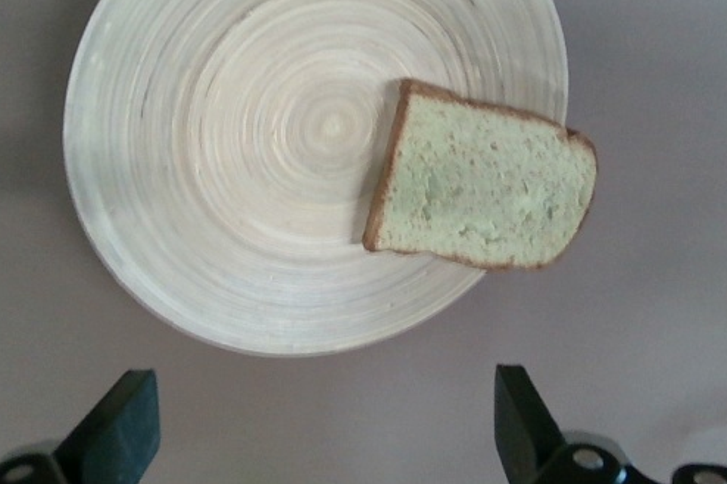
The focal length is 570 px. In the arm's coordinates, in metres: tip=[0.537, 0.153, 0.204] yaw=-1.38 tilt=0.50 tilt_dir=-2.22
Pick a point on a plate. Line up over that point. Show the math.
Plate: at (247, 49)
Going straight down, the gripper lands at: (228, 128)
Gap right in the image ≈ 0.017 m
Gap up in the image ≈ 0.046 m
Image right, in the arm's axes = (cos(yaw), sin(yaw)) = (cos(-1.38), sin(-1.38)) = (0.190, -0.982)
Image up, in the arm's axes = (-sin(yaw), cos(yaw)) = (0.982, 0.190)
Move = gap right · image right + gap up · image up = 0.017 · (0.190, -0.982) + 0.046 · (0.982, 0.190) = (0.048, -0.008) m
Goal = tip + move = (0.537, 0.153) + (0.048, -0.008) = (0.585, 0.145) m
Length of the move = √(0.048² + (-0.008)²) = 0.049 m
Lined up before the move (within 0.02 m)? 0.049 ≥ 0.02, so no
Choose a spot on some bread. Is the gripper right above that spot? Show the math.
Bread: at (486, 184)
Going straight down, the gripper lands at: (228, 128)
Gap right in the image ≈ 0.156 m
Gap up in the image ≈ -0.051 m
Image right, in the arm's axes = (cos(yaw), sin(yaw)) = (cos(-1.38), sin(-1.38)) = (0.190, -0.982)
Image up, in the arm's axes = (-sin(yaw), cos(yaw)) = (0.982, 0.190)
Move = gap right · image right + gap up · image up = 0.156 · (0.190, -0.982) + (-0.051) · (0.982, 0.190) = (-0.020, -0.163) m
Goal = tip + move = (0.537, 0.153) + (-0.020, -0.163) = (0.517, -0.010) m
Length of the move = √((-0.020)² + (-0.163)²) = 0.164 m
Lined up (within 0.02 m)? 0.164 ≥ 0.02, so no
